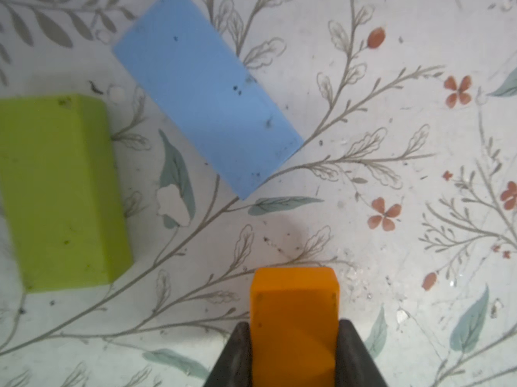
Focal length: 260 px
Which way does the green block at pixel (56, 191) slide in the picture if it's pulled away from the orange block at pixel (294, 299), right or left?
Answer: left
If I exchange the positions of the skewed blue block at pixel (206, 91) and the orange block at pixel (294, 299), which way does the orange block at pixel (294, 299) travel in this photo, left or right?
Answer: left
If the skewed blue block at pixel (206, 91) were packed so it is in the same image column as the green block at pixel (56, 191), would that mean pushing it right?
Answer: no
